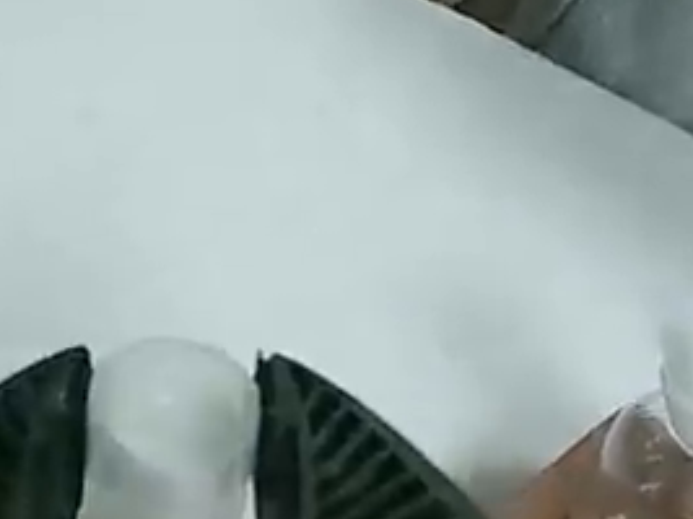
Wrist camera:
Check the photo: how much farther is the spot at (398,53) than the spot at (637,502)? In millimetres, please. Digits only.
Answer: 199
Where along the depth axis is the spot at (585,276), counting from the camera? In millimetres, please. Digits only.
Answer: 463
Give me the depth of the spot at (393,89). In millimetres, please. Digits only.
Answer: 525
In this picture, how far from the camera is the spot at (491,232)? In millimetres, please. Digits only.
Answer: 475
What's the distance to the spot at (362,9) from the camera position? In millimetres, please. Digits only.
Answer: 561
